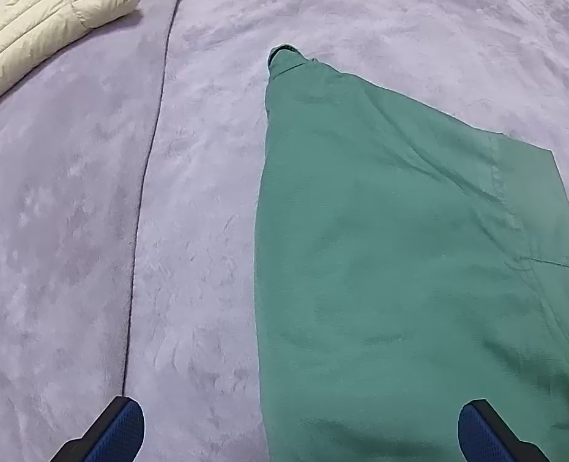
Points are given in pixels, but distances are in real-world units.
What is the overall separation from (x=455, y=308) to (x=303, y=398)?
0.365 ft

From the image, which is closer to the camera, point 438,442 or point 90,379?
point 438,442

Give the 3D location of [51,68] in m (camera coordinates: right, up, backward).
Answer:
(-0.297, 0.223, -0.389)

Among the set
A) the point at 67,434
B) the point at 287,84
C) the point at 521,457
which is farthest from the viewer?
the point at 287,84

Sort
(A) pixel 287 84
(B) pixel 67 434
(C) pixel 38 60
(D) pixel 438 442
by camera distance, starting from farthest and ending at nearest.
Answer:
1. (C) pixel 38 60
2. (A) pixel 287 84
3. (B) pixel 67 434
4. (D) pixel 438 442

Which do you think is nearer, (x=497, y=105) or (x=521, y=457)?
(x=521, y=457)

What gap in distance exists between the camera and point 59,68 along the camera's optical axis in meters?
0.387

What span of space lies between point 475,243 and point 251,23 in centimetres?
36.1

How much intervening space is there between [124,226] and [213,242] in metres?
0.087

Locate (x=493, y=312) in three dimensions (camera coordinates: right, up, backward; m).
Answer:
(0.135, -0.048, -0.213)

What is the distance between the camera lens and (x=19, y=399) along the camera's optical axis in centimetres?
24.2

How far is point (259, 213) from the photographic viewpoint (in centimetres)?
25.9

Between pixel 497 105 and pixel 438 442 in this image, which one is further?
pixel 497 105

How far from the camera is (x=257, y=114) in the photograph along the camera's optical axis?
36.1 centimetres

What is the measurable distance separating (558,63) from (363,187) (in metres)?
0.371

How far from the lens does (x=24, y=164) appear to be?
341 millimetres

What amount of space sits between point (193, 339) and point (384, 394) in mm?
150

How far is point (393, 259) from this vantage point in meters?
0.230

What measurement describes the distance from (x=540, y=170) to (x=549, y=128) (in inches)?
4.47

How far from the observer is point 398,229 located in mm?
238

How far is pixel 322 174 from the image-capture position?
25.5cm

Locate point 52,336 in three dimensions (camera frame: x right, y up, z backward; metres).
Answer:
(-0.196, -0.081, -0.265)

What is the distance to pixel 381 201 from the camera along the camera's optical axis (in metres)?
0.245
